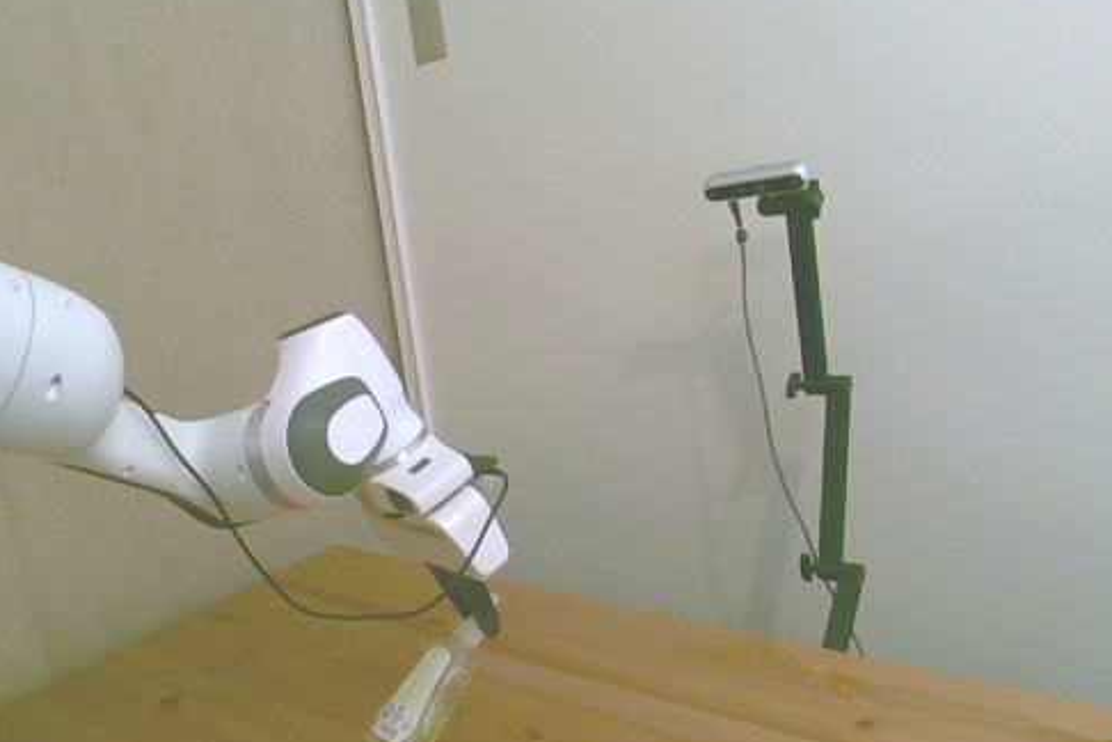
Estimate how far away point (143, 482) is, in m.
0.70
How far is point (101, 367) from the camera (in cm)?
54.5
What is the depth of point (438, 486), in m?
0.76
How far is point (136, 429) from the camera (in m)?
0.69
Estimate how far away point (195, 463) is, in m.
0.74
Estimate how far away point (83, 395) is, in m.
0.54
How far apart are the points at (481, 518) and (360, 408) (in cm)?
14.3
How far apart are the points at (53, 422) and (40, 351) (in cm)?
4.6
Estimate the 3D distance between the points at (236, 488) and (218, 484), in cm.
1.9
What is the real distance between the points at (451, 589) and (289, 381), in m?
0.28
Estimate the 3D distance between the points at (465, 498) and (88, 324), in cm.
34.4
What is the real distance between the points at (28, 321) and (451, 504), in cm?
37.2
